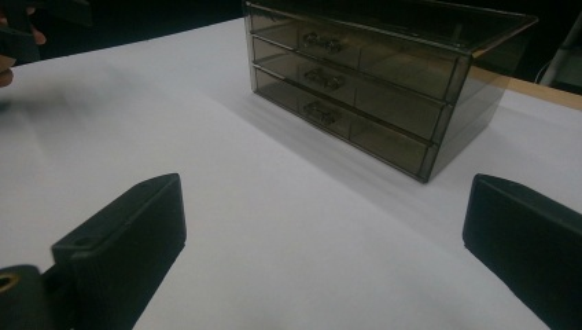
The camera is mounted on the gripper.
> Looking at this photo, what's the depth of the small handles located at 320,77 in metres? Round it.
0.27 meters.
> how far away is point 275,239 from the camera in this shot
[metres] Round it.
0.20 meters.
> How far is point 44,99 away from the small handles located at 320,77 in metres? Round it.
0.35 meters.
> Give the depth of point 44,99 relative to the camera. [metres] Round it.
0.37 meters.
> Point 29,59: less than 0.14 meters from camera? True or false?
False.
> camera to point 15,51 distance pls
[metres] Round it.
0.25 meters.
> depth check: point 387,197 beyond point 397,299? True or false?
True.
